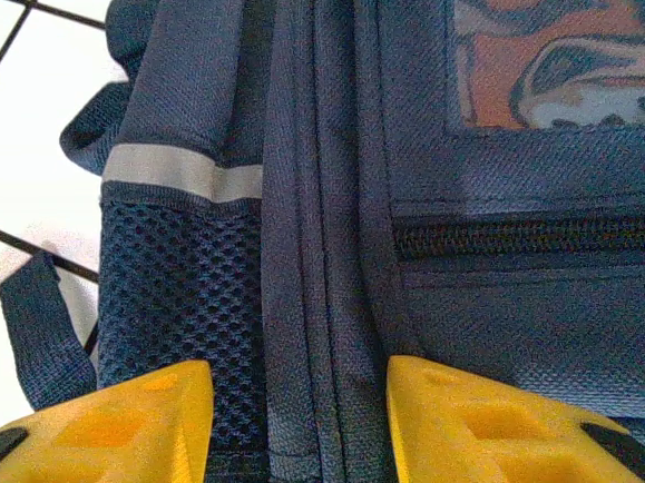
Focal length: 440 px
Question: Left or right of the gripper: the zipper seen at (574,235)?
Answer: Right.

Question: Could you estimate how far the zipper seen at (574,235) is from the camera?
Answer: About 0.089 meters.

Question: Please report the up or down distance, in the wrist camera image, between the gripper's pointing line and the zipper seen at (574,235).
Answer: Up 0.030 meters.

